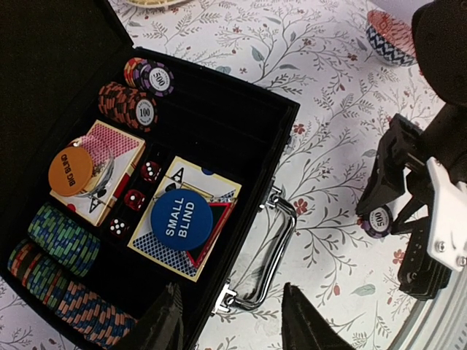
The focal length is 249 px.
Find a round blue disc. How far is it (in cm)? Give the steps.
Position in the image: (181, 215)
Edges: (150, 219), (213, 219)
Apparent span = 213 - 150 = 63 px
Physical span ≈ 4.9 cm
Distance = focal length × physical span / apparent span = 249 × 4.9 / 63 = 19.4 cm
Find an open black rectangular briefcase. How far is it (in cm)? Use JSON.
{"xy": [289, 117], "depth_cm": 23.4}
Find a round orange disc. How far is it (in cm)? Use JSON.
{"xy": [70, 171], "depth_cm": 19.2}
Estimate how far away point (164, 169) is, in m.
0.218
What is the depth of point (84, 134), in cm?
22.1
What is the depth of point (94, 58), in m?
0.230
